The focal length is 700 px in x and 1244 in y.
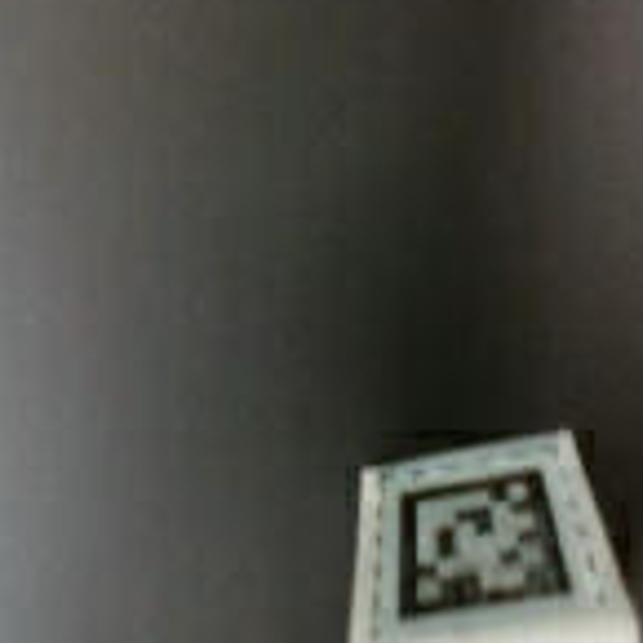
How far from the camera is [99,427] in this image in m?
0.109

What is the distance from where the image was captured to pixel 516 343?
0.099 metres

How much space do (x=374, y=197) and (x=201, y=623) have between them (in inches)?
1.86

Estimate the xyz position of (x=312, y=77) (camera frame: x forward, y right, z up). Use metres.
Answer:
(0.097, -0.001, 0.019)

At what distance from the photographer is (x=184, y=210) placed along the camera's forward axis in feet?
0.334

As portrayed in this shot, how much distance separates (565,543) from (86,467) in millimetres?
71

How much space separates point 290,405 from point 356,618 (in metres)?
0.027

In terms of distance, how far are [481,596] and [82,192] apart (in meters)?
0.064

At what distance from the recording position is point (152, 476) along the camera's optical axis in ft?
0.357

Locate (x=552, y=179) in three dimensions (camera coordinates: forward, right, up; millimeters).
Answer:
(95, 32, 11)

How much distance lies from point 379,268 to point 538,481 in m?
0.028

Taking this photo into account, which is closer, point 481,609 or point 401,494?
point 481,609

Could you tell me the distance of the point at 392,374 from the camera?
0.102 metres

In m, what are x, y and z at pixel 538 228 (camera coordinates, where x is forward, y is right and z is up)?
(0.097, 0.030, 0.007)

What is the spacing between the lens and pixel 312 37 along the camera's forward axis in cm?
9.6

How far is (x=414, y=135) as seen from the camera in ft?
0.317

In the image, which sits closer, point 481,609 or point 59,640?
point 481,609

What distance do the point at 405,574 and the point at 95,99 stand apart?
5.7 cm

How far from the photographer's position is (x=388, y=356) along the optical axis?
10.2 centimetres

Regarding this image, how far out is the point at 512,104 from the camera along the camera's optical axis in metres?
0.095
